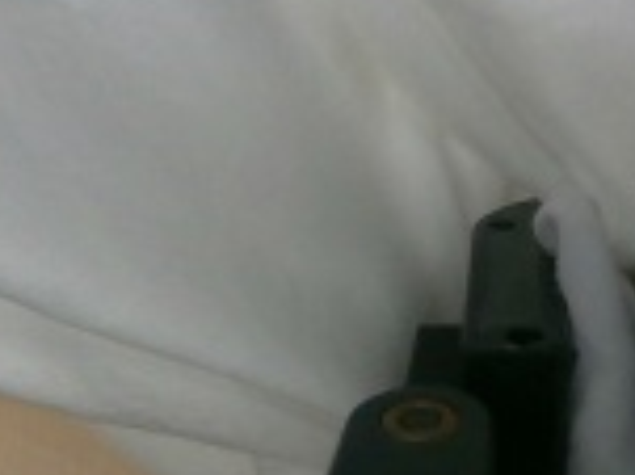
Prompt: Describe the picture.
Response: A blurry close-up shows creased white fabric filling most of the view, with dark gripper parts at the lower right and a tan patch in the lower left corner.

Prompt: Which one is farther, camera-wise: the surface at (586,472) or the white cloth at (250,52)?
Response: the white cloth at (250,52)

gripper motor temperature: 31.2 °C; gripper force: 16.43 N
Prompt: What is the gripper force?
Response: The gripper force is 16.43 N.

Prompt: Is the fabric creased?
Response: Yes, the fabric has visible creases.

Prompt: Tell which is farther away: the surface at (132,44) or the surface at (611,271).
Response: the surface at (132,44)

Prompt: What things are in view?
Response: White fabric, dark gripper parts, a tan patch.

